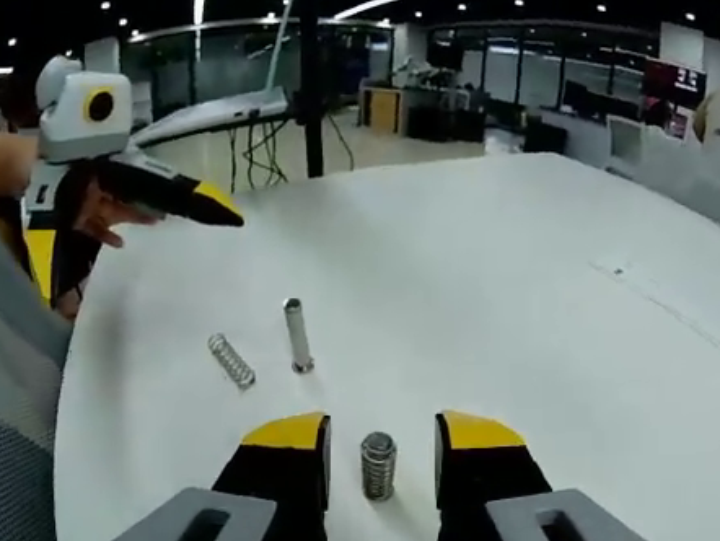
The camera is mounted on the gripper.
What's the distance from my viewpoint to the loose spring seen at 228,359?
24.2 cm
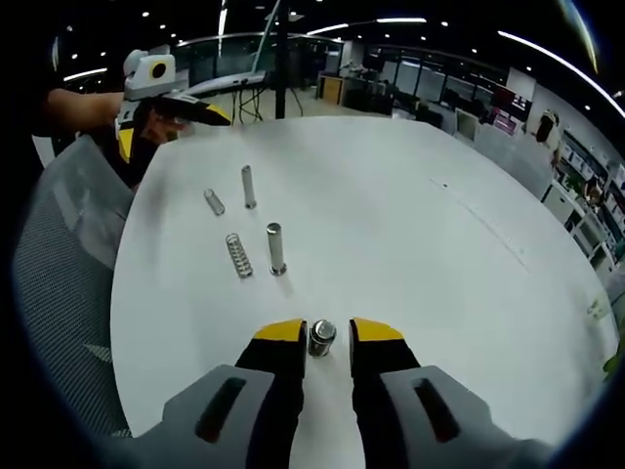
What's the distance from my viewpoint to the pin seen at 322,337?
11.1 cm
